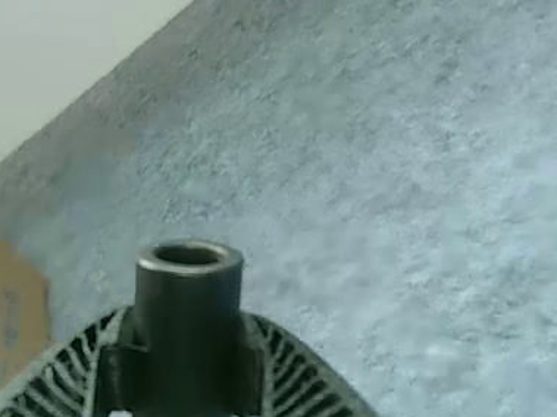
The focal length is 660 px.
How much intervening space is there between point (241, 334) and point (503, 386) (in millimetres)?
103

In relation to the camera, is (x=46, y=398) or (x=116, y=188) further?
(x=116, y=188)

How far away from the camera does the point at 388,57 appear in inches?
11.51

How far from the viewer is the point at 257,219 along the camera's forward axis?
27.9cm

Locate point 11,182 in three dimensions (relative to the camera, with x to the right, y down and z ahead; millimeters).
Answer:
(-177, -17, 426)

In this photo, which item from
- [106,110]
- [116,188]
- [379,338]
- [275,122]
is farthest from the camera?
[106,110]

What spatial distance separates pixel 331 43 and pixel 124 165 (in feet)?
0.430

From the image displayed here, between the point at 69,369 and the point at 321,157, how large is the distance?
0.191m

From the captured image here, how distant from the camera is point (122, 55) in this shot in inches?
17.04

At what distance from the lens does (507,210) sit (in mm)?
220

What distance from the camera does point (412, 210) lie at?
24.0 centimetres

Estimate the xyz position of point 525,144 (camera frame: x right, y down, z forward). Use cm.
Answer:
(8.2, -2.1, 23.1)

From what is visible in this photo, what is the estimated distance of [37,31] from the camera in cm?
40.5

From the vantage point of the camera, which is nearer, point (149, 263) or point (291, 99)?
point (149, 263)

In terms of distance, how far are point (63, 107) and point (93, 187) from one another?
104 millimetres

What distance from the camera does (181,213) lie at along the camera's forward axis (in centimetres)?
31.1

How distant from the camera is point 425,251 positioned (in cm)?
22.7
